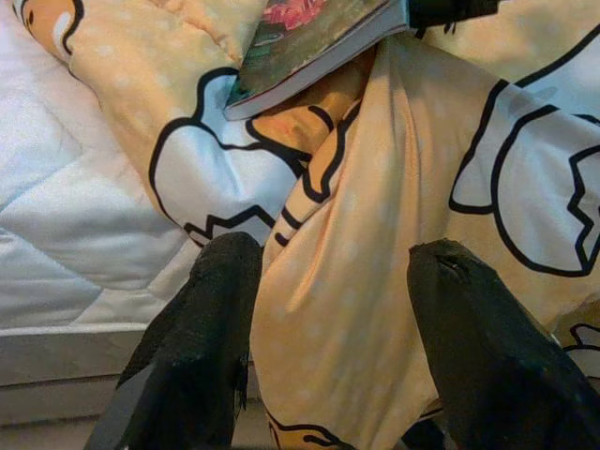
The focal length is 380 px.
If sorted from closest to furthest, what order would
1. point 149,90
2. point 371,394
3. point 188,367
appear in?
point 188,367 → point 149,90 → point 371,394

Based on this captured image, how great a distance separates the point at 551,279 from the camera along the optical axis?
0.863 feet

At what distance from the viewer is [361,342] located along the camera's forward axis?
0.804ft

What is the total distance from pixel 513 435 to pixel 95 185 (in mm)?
285

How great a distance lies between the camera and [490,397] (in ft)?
0.218

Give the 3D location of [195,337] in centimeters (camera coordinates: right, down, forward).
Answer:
(-1.7, 1.8, 6.1)

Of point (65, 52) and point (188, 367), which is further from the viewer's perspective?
point (65, 52)

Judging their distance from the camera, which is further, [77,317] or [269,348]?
[77,317]

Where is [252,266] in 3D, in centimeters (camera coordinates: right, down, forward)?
(-1.2, 0.9, 9.2)

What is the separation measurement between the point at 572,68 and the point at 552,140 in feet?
0.186

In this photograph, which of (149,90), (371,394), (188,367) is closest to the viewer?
(188,367)

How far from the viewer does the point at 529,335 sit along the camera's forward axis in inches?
2.51

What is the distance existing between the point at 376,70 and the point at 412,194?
3.23 inches

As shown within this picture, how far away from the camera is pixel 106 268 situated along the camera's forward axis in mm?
290

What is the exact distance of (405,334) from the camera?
25.5cm

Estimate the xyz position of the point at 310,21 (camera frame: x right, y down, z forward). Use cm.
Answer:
(0.5, -15.3, 28.3)

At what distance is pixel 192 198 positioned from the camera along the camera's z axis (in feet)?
0.753

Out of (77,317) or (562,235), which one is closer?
(562,235)

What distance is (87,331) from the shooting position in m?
0.326

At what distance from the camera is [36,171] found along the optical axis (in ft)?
0.892

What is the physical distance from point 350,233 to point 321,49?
0.113 meters

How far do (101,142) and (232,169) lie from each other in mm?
122
